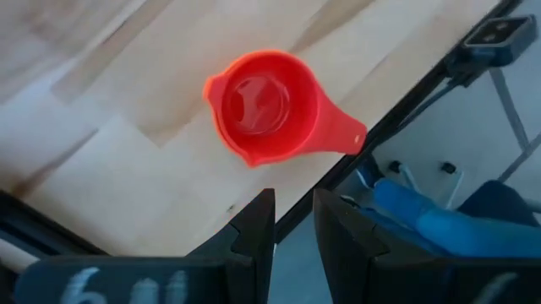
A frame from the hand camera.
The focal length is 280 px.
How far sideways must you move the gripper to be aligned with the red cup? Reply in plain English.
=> The lateral move that lines the hand up with the red cup is 0.1 inches left.
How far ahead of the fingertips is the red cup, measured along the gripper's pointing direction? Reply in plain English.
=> The approach-axis offset between the TCP and the red cup is 5.8 inches.
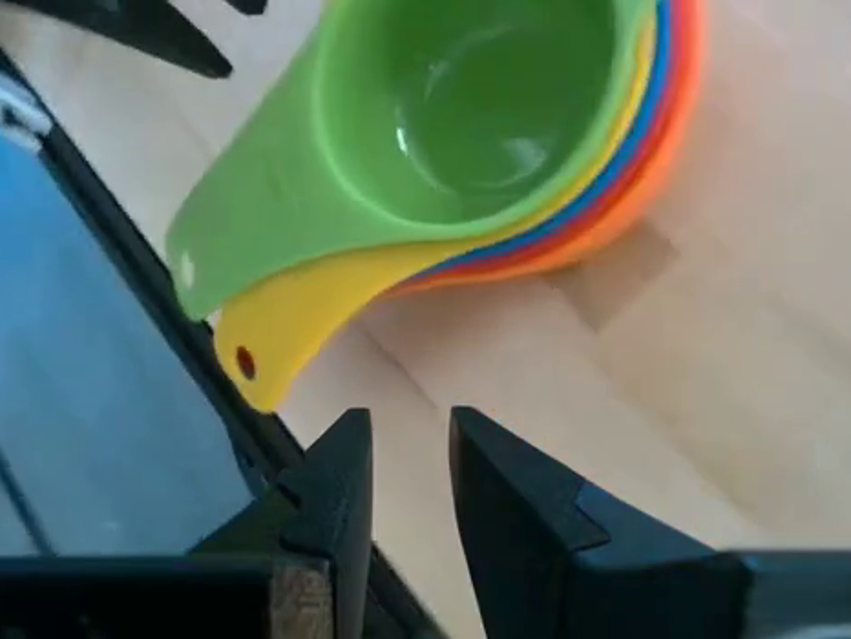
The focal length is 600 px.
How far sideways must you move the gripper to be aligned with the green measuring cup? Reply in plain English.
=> The lateral move that lines the hand up with the green measuring cup is 0.3 inches right.
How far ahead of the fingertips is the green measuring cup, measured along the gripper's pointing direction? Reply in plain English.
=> The approach-axis offset between the TCP and the green measuring cup is 2.3 inches.
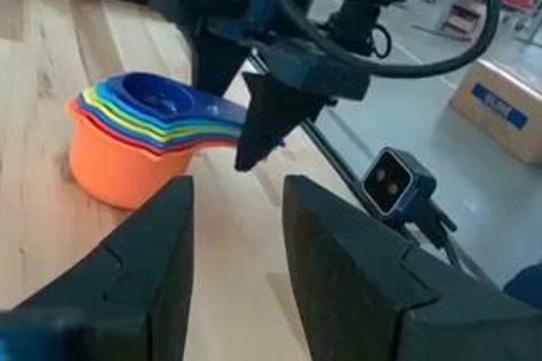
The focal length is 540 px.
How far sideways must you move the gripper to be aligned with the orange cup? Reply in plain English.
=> The lateral move that lines the hand up with the orange cup is 2.3 inches left.
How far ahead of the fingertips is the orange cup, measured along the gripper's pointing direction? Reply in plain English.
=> The approach-axis offset between the TCP and the orange cup is 8.3 inches.
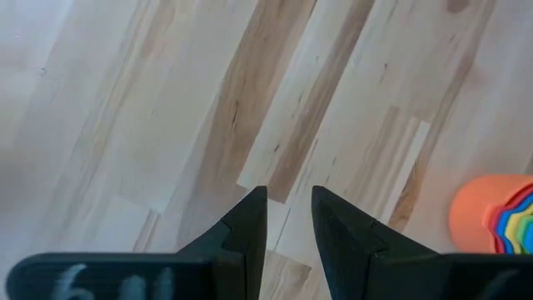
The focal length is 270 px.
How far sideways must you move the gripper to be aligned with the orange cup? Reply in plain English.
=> The lateral move that lines the hand up with the orange cup is 5.9 inches right.
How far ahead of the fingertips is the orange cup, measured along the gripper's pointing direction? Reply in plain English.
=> The approach-axis offset between the TCP and the orange cup is 3.0 inches.
